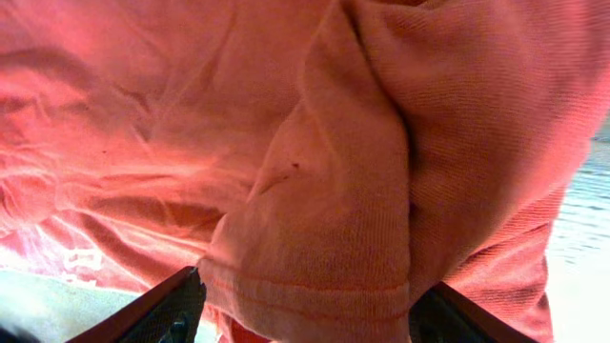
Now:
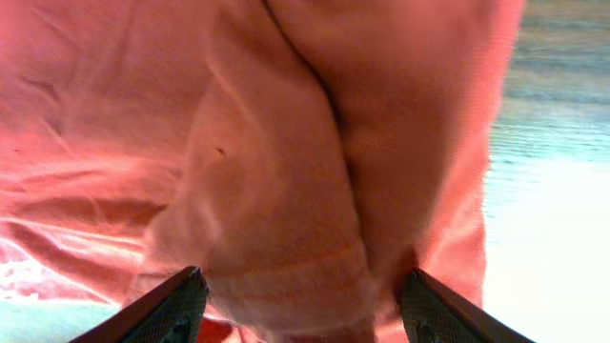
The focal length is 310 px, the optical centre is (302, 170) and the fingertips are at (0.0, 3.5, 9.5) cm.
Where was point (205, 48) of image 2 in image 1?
[298, 71]
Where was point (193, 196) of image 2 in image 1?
[261, 204]
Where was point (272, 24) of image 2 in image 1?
[363, 60]
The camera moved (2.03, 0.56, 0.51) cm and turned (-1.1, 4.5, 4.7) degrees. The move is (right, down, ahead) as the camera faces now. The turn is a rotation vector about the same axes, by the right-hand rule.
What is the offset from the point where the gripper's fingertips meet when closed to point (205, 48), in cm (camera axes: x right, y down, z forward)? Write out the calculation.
Match in image 1: (298, 71)
Lens distortion: small
Corrected for the turn = (298, 71) rotated by (1.1, -4.5, -4.7) degrees = (265, 66)
Parallax in x = 265 - 205 = 60 px
Pixels from centre = 265 - 302 = -37 px
Depth = (focal length × move right - pixels from centre × move ahead) / parallax = (310 × 2.03 - (-37) × 0.51) / 60 = (629.3 - (-18.87)) / 60 = 648.17 / 60 = 10.8 cm
Right of the camera = (x - centre x) × depth / focal length = (205 - 302) × 10.8 / 310 = -3.4 cm
Down from the camera = (y - centre y) × depth / focal length = (48 - 170) × 10.8 / 310 = -4.3 cm
Offset = (right, down, depth) - fingertips = (-3.4, -4.3, 10.8) - (0.0, 3.5, 9.5) = (-3.4, -7.8, 1.3) cm
Between the fingers? no
